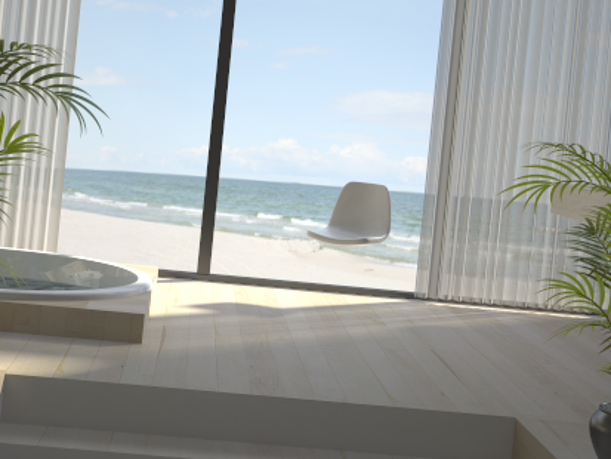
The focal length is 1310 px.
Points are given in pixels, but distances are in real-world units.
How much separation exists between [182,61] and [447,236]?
34.7 feet

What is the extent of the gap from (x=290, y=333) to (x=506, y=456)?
1573 millimetres

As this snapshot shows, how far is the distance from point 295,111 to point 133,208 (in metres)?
2.56

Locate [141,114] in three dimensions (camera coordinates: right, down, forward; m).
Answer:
(-2.23, -1.56, 17.67)

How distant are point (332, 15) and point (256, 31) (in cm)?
106

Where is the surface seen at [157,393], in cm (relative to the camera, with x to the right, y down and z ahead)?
(-53, 58, 470)

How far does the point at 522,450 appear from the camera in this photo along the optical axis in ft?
15.3

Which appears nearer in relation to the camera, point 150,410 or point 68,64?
point 150,410

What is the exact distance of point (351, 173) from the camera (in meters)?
17.9

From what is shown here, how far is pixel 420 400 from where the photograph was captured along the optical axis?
4.94m

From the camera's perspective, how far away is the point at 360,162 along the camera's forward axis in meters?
17.9

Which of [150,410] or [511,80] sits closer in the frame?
[150,410]

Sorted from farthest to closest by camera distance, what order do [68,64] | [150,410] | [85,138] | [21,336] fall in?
[85,138]
[68,64]
[21,336]
[150,410]

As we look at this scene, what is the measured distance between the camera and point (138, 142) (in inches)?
697

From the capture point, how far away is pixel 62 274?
22.6 ft

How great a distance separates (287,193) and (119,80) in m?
2.76

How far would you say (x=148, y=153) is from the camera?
17748 millimetres

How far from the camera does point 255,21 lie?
17.7 metres

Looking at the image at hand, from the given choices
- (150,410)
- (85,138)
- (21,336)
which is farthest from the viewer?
(85,138)

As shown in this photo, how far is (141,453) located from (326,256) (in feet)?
44.7

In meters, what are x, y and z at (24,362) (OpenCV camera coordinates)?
(-1.04, 0.49, 4.89)

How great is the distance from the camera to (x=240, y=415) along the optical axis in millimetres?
4734

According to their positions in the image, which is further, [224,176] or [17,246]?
[224,176]
